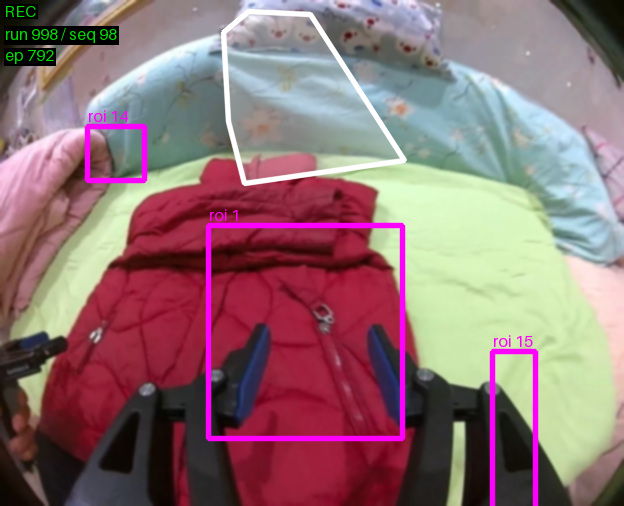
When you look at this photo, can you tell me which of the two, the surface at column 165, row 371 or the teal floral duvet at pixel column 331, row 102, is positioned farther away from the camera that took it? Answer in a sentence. The farther one is the teal floral duvet at pixel column 331, row 102.
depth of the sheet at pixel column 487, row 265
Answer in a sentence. That's 0.328 meters.
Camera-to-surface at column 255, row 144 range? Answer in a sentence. The depth is 0.530 meters.
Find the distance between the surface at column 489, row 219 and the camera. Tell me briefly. 0.414 meters.
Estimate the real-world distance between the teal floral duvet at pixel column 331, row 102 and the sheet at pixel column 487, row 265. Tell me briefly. Around 0.460 meters.
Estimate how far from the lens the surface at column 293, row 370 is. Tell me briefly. Estimated at 0.208 meters.
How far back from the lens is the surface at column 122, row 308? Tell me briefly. Maybe 0.266 meters.
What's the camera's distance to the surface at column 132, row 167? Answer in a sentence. It's about 0.548 meters away.
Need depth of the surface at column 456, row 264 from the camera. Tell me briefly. Looks like 0.334 meters.
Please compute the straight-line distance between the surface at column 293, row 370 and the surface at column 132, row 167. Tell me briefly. Around 0.773 meters.
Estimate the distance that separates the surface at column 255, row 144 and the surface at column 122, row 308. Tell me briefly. Best guess: 0.471 meters.
